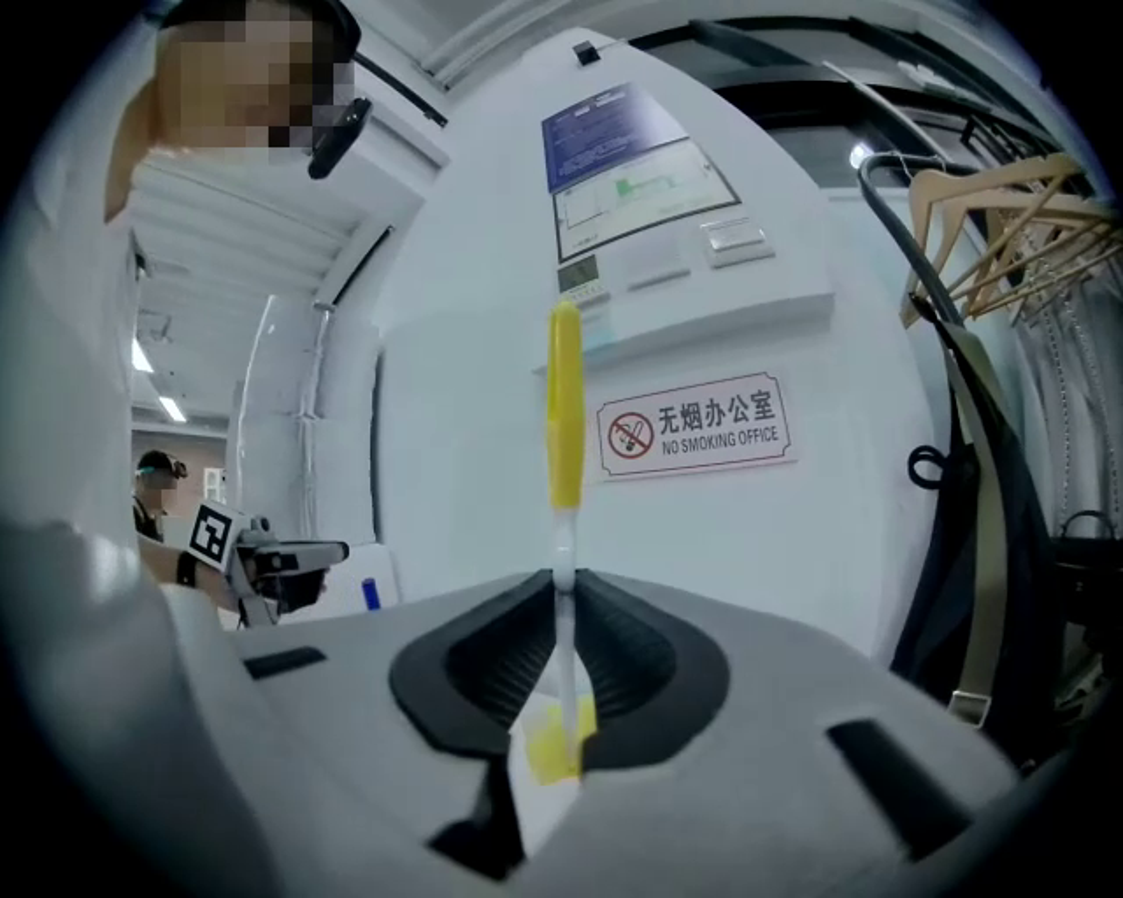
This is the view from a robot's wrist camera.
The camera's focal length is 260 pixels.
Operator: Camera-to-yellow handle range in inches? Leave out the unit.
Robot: 4.3
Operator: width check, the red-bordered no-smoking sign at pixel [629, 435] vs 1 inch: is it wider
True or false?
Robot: true
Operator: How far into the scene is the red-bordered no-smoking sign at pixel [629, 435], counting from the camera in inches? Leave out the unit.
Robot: 14.6
